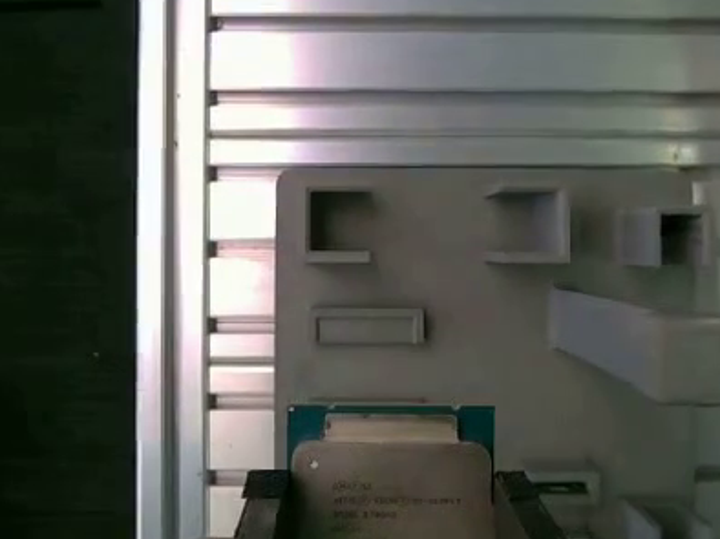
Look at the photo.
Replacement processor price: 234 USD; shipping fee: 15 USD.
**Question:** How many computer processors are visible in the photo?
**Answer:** Just one

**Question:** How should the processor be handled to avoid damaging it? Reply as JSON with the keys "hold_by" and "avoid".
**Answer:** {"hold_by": "the edges", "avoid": "touching the contacts on the underside"}

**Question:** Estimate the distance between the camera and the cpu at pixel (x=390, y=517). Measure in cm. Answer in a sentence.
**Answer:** The estimated depth of the cpu at pixel (x=390, y=517) from the camera is 15.6 cm.

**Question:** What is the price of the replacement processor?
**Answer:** 234 USD

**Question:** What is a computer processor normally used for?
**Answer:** It carries out the instructions and calculations that run a computer.

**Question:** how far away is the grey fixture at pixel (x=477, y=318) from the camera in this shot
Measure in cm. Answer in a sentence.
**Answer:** The estimated depth of the grey fixture at pixel (x=477, y=318) from the camera is 37.9 cm.

